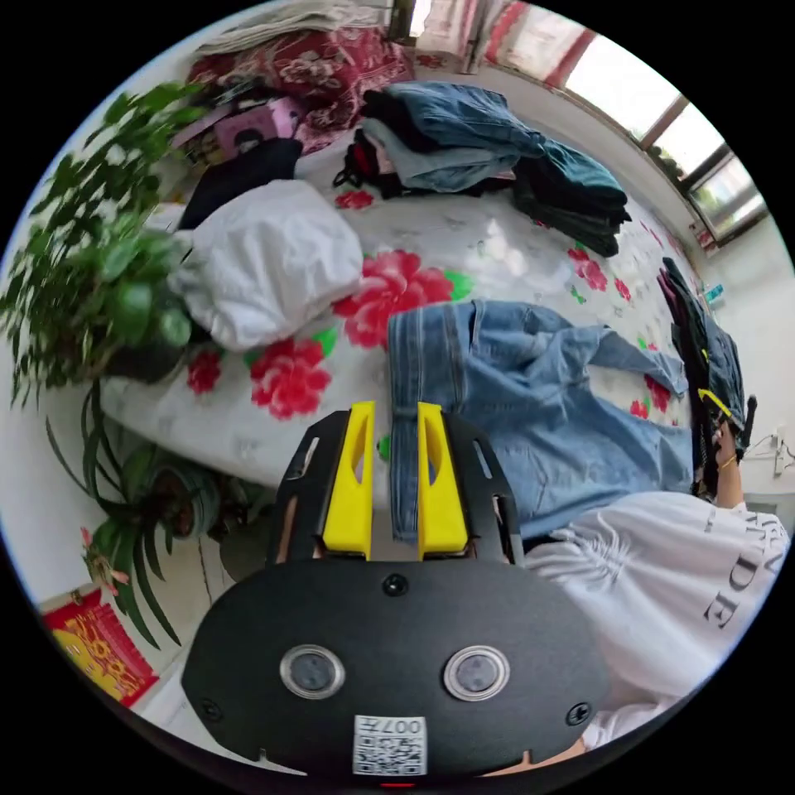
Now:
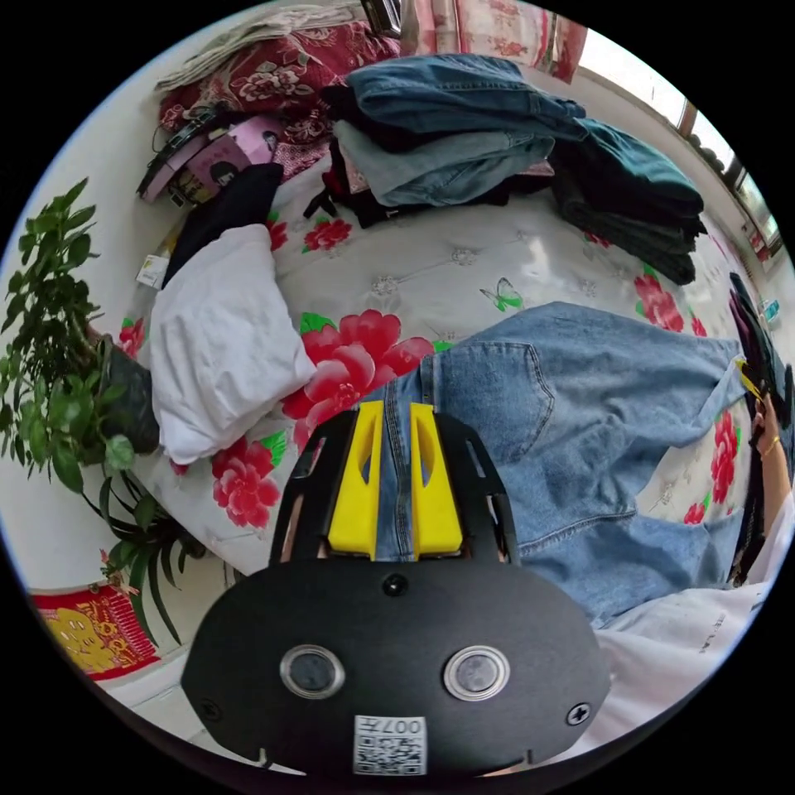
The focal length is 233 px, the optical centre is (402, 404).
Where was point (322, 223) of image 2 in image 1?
[348, 191]
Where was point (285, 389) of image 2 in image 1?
[351, 285]
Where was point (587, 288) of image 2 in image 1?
[534, 252]
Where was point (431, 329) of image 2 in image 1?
[440, 263]
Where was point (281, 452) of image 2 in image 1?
[332, 345]
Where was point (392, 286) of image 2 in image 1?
[411, 236]
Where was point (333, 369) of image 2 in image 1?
[375, 283]
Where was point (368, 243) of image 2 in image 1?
[388, 209]
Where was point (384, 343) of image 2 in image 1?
[411, 269]
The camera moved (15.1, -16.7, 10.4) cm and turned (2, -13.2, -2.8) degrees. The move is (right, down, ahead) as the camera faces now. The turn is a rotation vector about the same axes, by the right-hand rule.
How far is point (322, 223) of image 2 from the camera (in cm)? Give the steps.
Match in image 1: (348, 191)
Lens distortion: too large to triangulate
Estimated depth ≈ 36.7 cm
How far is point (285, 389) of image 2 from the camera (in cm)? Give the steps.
Match in image 1: (351, 285)
Lens distortion: too large to triangulate
Estimated depth ≈ 26.3 cm
